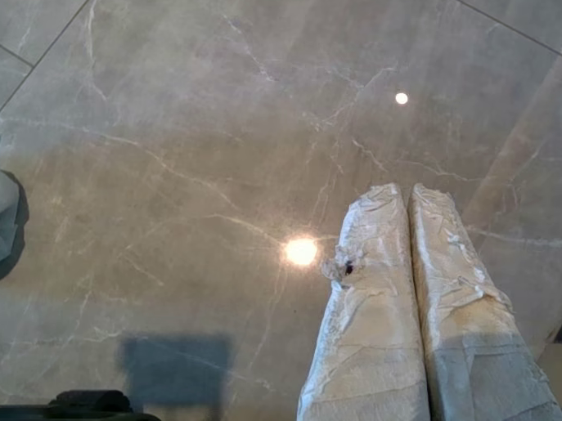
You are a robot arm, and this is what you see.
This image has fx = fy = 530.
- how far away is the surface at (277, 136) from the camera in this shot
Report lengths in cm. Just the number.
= 73.5
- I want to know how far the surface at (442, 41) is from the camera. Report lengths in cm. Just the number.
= 72.9
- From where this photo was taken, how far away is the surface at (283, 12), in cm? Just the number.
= 78.0
